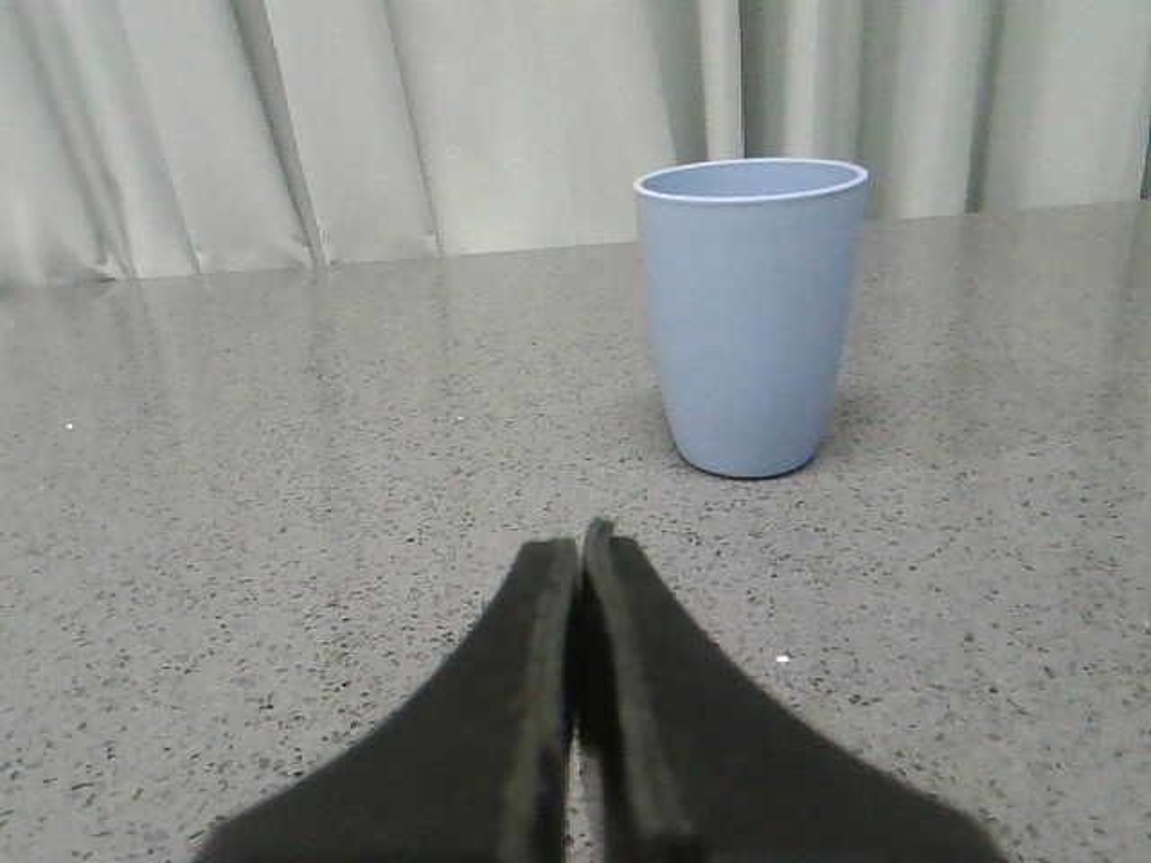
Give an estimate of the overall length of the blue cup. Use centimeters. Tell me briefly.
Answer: About 12.2 centimeters, I think.
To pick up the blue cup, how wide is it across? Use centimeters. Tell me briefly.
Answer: Something like 6.7 centimeters.
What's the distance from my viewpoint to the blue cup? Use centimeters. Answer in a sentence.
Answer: The camera is 28.7 centimeters from the blue cup.
